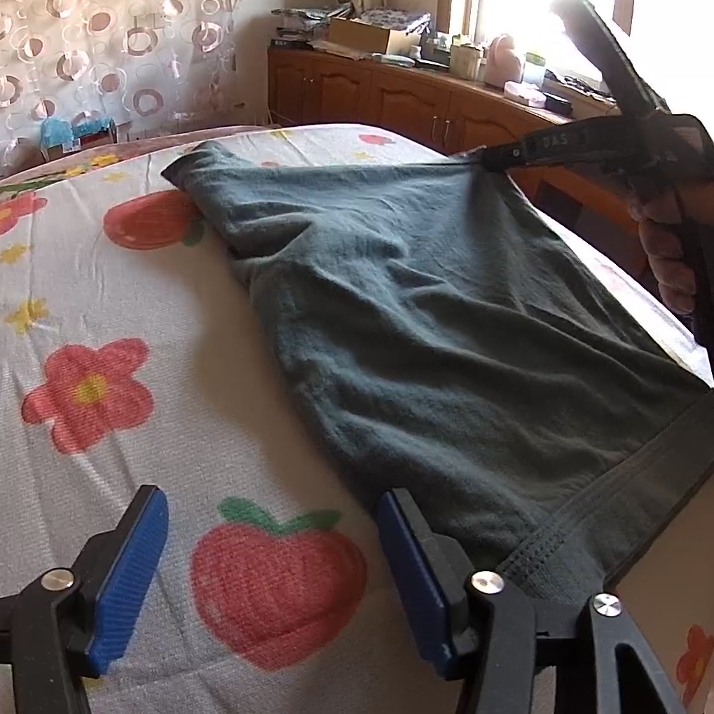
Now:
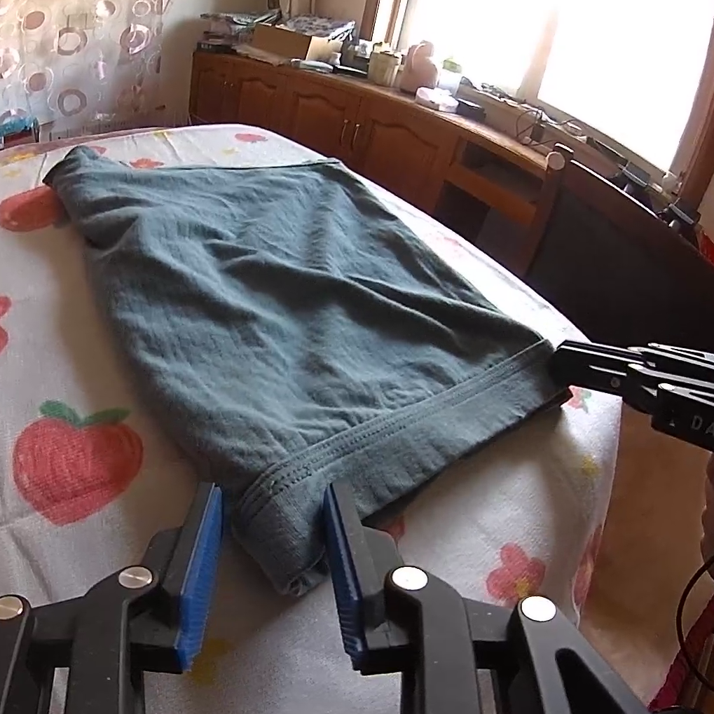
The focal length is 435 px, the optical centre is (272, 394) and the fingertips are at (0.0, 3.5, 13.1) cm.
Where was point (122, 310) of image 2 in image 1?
[306, 348]
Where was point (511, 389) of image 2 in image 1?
[693, 444]
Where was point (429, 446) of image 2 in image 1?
[641, 508]
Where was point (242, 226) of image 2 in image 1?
[413, 240]
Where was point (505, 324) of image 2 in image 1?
[676, 370]
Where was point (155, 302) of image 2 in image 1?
[342, 342]
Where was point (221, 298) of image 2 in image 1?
[417, 337]
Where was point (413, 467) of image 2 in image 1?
[630, 530]
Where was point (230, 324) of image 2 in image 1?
[432, 370]
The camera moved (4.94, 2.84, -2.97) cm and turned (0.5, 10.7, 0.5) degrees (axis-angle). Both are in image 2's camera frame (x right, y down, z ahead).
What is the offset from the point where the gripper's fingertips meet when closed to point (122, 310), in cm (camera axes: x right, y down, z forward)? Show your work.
Match in image 1: (306, 348)
Lens distortion: too large to triangulate
Depth by eye ≈ 17.6 cm
Right of the camera ≈ -6.4 cm
Down from the camera ≈ -3.6 cm
Offset = (right, down, depth) − fingertips = (-6.4, -3.6, 17.6) − (0.0, 3.5, 13.1) = (-6.4, -7.1, 4.5) cm
Is that point where the fingertips would close? no
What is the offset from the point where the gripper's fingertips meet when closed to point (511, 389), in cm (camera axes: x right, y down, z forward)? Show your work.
Match in image 1: (693, 444)
Lens distortion: too large to triangulate
Depth by eye ≈ 17.6 cm
Right of the camera ≈ 10.9 cm
Down from the camera ≈ -0.2 cm
Offset = (right, down, depth) − fingertips = (10.9, -0.2, 17.6) − (0.0, 3.5, 13.1) = (10.9, -3.7, 4.5) cm
Is that point where the fingertips would close? no
